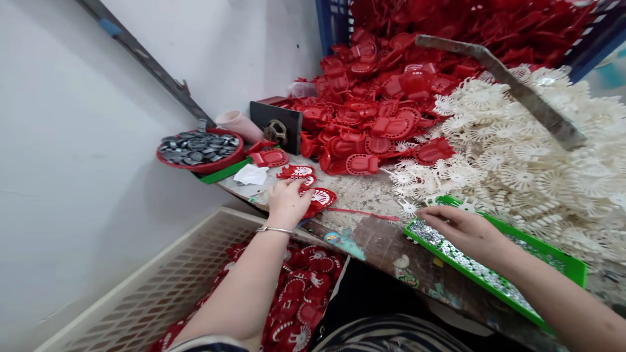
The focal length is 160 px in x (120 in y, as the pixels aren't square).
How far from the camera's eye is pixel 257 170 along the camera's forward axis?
0.517 m

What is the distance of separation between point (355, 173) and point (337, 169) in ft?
0.201

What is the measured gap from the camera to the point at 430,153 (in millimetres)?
340

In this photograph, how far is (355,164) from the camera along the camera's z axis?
0.422 meters

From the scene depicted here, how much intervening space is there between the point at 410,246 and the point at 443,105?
462 mm

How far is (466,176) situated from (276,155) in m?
0.535

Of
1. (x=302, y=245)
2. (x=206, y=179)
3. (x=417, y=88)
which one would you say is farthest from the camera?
(x=302, y=245)

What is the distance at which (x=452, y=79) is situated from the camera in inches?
13.90

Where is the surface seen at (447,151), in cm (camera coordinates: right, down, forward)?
(33.7, -8.2, 33.1)

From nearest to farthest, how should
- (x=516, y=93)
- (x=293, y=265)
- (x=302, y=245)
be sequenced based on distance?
(x=516, y=93)
(x=293, y=265)
(x=302, y=245)

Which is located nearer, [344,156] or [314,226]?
[314,226]

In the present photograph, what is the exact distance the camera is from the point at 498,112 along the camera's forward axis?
24.0cm

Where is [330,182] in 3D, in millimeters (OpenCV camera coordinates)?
(51, 22, 449)

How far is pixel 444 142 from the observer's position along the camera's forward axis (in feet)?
1.092

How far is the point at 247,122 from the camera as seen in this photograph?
54.6cm

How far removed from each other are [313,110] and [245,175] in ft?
1.063

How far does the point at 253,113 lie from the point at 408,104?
0.532m

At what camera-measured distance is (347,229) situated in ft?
1.080

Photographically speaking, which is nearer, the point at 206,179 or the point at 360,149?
the point at 360,149

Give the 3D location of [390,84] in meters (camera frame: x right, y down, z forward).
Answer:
(0.232, -0.367, 0.441)

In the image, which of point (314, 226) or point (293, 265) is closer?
point (314, 226)

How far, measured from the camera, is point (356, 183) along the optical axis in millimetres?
422

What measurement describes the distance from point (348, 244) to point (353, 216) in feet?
0.245
